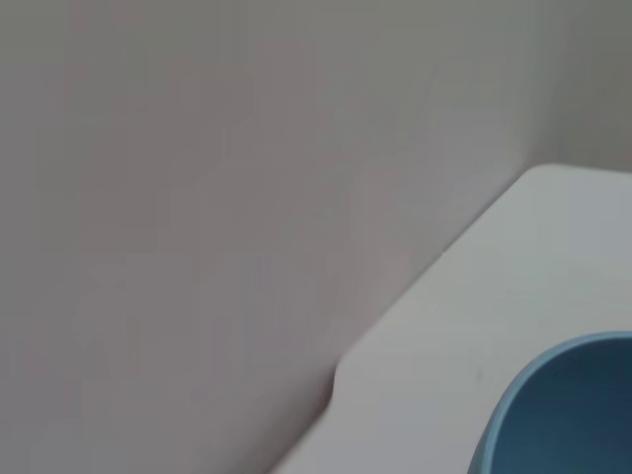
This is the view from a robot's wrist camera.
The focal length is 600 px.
Of the two, point 441,252 and point 192,279, the one nearest the camera is point 192,279.
In this image, the depth of point 327,359 is roughly 46 cm.
In this image, the depth of point 484,137 is roughly 61 cm.
Measured in 3D, the distance from point 441,252 to point 407,38 is 21 cm.
As the crow flies, point 484,137 to point 416,195 is 13 cm.
The picture puts point 407,38 at a depth of 47 cm.
The z-distance from the camera to point 416,195 is 53 cm.
